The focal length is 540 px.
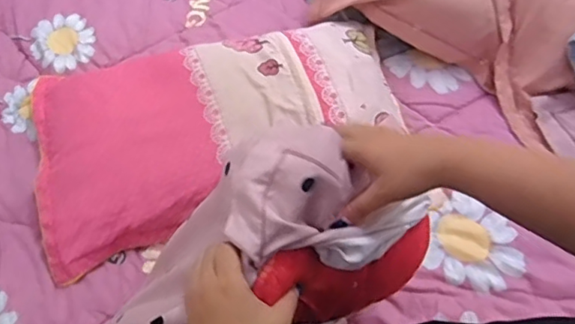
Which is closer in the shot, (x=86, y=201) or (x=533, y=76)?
(x=86, y=201)

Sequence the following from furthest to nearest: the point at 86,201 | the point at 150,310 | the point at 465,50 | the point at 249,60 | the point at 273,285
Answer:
1. the point at 465,50
2. the point at 249,60
3. the point at 86,201
4. the point at 150,310
5. the point at 273,285

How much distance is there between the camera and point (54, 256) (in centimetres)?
81.7

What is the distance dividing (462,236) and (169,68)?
55.4 cm

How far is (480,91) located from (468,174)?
25.49 inches

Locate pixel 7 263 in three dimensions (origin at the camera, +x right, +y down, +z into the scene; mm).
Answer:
(-453, 166, 830)

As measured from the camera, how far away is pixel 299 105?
926 mm

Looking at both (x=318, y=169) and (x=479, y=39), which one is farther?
(x=479, y=39)

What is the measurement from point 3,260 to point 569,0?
3.411 ft

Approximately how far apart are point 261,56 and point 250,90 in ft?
0.25

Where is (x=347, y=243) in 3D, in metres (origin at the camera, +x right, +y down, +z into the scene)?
(0.050, 0.071, 0.503)

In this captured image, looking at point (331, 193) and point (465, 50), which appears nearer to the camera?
point (331, 193)

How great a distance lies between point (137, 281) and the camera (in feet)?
2.80

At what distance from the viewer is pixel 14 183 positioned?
2.947 ft

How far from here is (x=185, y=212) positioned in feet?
2.86

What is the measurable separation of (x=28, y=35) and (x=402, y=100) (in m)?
0.77

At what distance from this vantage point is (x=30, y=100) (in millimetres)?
983

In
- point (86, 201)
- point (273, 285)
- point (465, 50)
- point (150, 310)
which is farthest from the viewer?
point (465, 50)

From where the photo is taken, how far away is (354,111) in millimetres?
935

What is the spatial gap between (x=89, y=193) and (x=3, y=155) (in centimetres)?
21.7

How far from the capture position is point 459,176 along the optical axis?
476 mm

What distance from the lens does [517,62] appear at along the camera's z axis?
1.04 m

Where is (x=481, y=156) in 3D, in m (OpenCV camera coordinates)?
(0.151, -0.006, 0.465)
